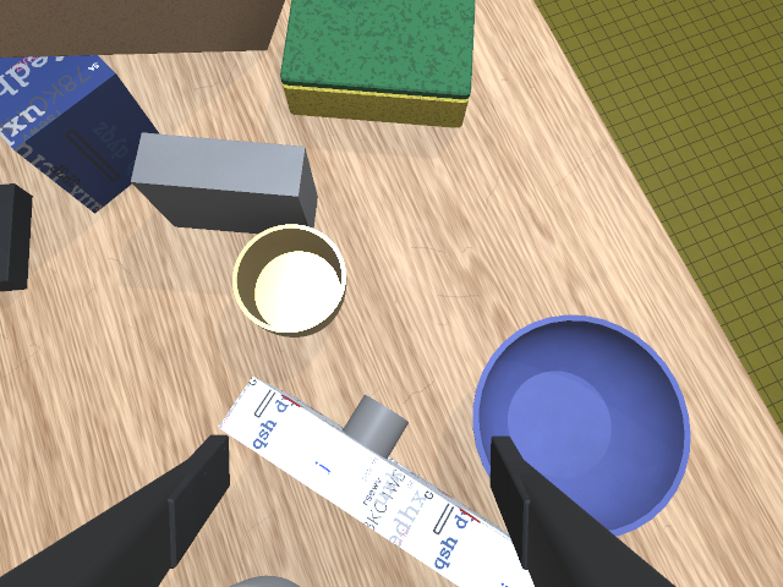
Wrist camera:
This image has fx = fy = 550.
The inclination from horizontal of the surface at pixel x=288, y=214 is 90 degrees.
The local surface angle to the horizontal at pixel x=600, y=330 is 76 degrees.
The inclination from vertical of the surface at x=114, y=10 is 0 degrees.
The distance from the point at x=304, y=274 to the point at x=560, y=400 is 15.9 cm.
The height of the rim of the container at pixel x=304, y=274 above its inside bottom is 2.9 cm.
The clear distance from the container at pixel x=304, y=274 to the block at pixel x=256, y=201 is 0.5 cm.
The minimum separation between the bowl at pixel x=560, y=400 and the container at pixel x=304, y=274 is 8.0 cm.
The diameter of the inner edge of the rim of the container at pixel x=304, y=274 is 5.4 cm.
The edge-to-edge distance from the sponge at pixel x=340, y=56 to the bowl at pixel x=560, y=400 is 13.4 cm.
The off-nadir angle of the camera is 15 degrees.
